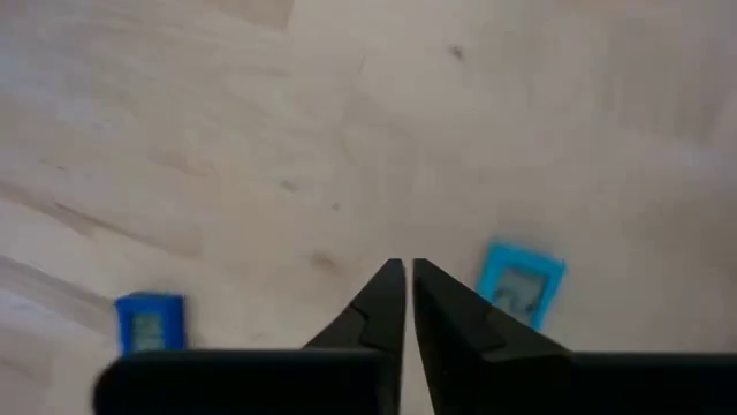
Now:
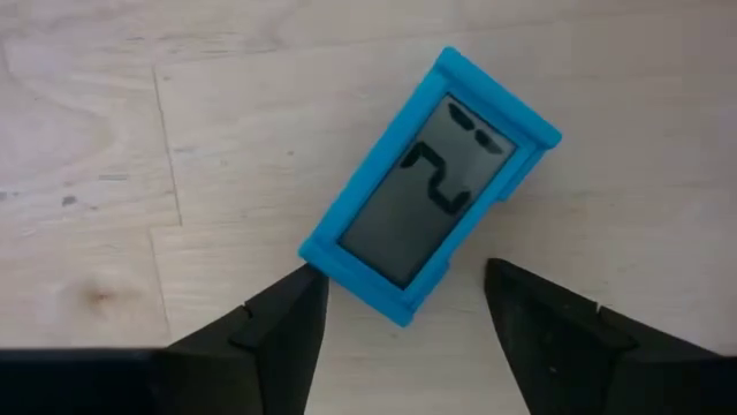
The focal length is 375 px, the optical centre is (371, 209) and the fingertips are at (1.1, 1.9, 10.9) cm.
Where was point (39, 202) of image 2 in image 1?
[310, 196]
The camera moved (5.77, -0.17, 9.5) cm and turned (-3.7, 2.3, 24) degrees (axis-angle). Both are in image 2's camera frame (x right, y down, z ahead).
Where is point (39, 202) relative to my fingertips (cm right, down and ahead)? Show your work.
Same point in image 1: (310, 196)
Lens distortion: small
Without the rotation = (310, 196) rotated by (3.7, -2.3, -24) degrees = (290, 202)
Disparity in x = 290 - 39 = 251 px
Pixels from centre = 290 - 371 = -81 px
Depth = (focal length * move right - pixels from centre * move ahead) / disparity = (375 * 5.77 - (-81) * 9.5) / 251 = (2163.75 - (-769.5)) / 251 = 2933.25 / 251 = 11.7 cm
Right of the camera = (x - centre x) * depth / focal length = (39 - 371) * 11.7 / 375 = -10.4 cm
Down from the camera = (y - centre y) * depth / focal length = (202 - 209) * 11.7 / 375 = -0.2 cm
From the fingertips = (right, down, depth) - fingertips = (-10.4, -0.2, 11.7) - (1.1, 1.9, 10.9) = (-11.5, -2.1, 0.8) cm
Between the fingers? no
